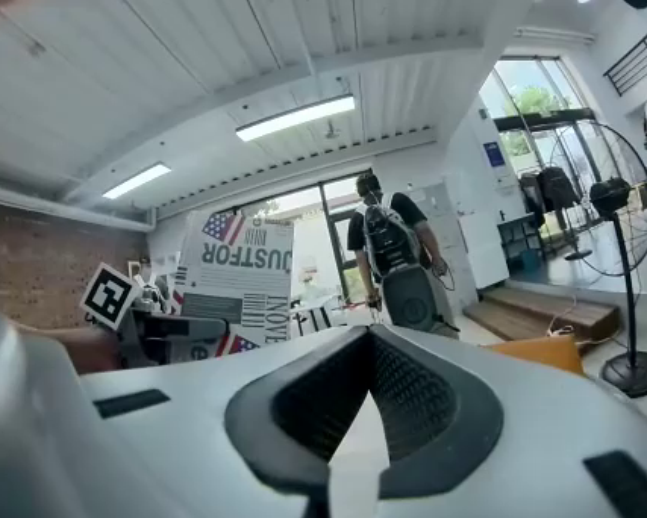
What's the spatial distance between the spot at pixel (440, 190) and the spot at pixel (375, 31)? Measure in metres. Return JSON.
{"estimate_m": 2.21}
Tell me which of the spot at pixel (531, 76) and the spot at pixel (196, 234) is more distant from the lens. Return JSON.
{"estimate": "spot at pixel (531, 76)"}
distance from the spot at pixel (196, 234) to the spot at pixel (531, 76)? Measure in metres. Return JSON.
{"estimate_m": 6.81}
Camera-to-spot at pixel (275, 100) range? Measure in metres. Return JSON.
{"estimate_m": 2.11}
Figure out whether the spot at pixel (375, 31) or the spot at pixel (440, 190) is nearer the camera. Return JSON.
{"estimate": "spot at pixel (375, 31)"}
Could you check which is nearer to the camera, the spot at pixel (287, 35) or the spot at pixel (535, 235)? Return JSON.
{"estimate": "spot at pixel (287, 35)"}
